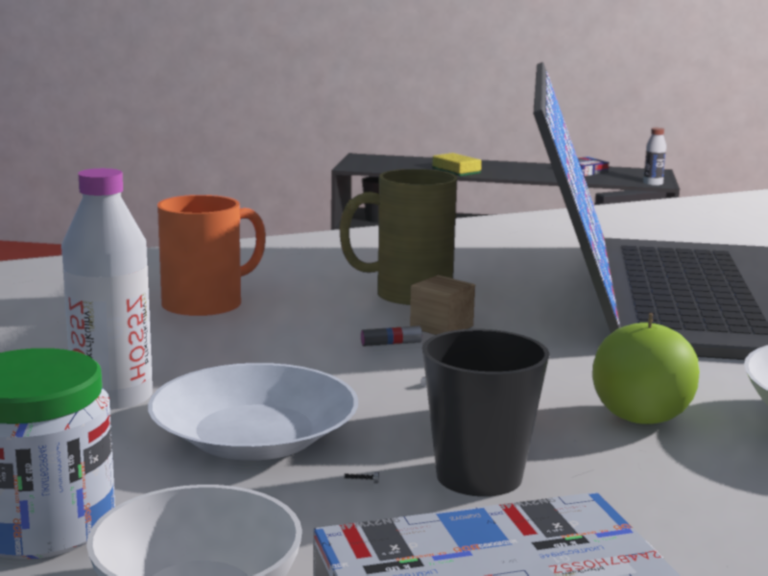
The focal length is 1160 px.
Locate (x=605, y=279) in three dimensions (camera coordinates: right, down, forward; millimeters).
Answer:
(188, -7, 989)

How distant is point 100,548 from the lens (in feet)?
1.962

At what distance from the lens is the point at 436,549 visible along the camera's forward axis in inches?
21.36

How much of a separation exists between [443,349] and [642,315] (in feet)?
1.094

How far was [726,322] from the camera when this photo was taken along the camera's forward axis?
39.80 inches

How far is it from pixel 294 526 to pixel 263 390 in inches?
9.73

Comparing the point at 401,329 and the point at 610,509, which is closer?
the point at 610,509

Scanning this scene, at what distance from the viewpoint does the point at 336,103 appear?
14.261 feet

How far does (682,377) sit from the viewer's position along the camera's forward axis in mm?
798

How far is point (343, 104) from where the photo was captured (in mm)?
4344

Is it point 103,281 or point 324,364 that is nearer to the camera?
point 103,281

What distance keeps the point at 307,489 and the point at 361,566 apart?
0.663ft

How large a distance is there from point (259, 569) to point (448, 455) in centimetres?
15.2

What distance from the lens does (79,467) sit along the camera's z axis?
0.633 m

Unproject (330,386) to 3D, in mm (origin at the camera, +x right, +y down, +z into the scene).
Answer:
(-38, 70, 833)

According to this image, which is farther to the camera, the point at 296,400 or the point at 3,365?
the point at 296,400

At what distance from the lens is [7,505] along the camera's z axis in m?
0.623
